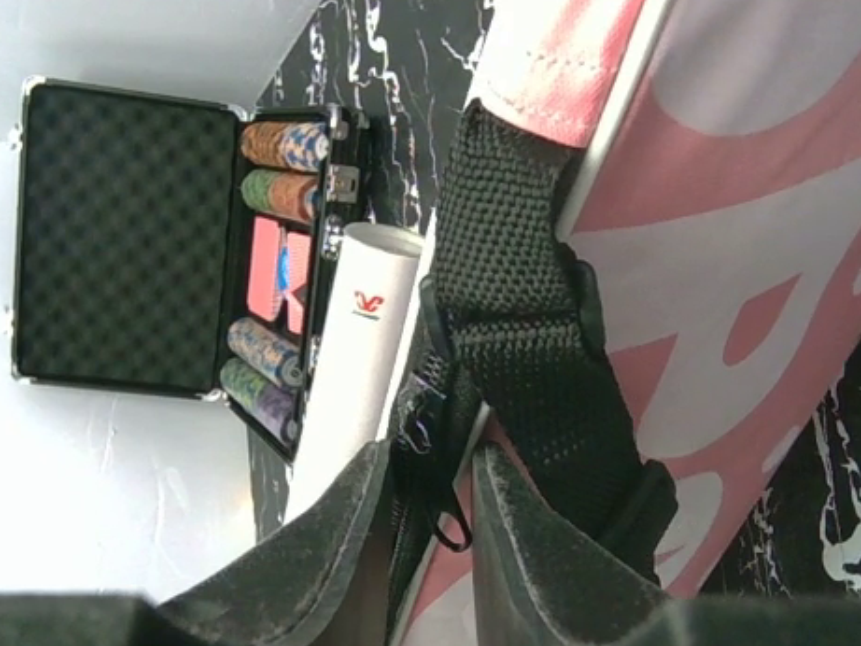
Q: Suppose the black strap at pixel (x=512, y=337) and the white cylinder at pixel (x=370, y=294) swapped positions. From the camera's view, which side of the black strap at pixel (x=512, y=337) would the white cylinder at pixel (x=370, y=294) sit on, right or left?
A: right
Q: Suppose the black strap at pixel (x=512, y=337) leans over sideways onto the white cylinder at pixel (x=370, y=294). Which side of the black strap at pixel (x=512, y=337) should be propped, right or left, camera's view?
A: left
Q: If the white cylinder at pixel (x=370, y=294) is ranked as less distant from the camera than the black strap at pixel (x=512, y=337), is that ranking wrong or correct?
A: wrong
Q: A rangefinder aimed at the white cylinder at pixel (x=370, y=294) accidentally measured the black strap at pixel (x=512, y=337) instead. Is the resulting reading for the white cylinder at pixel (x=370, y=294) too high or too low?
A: too low
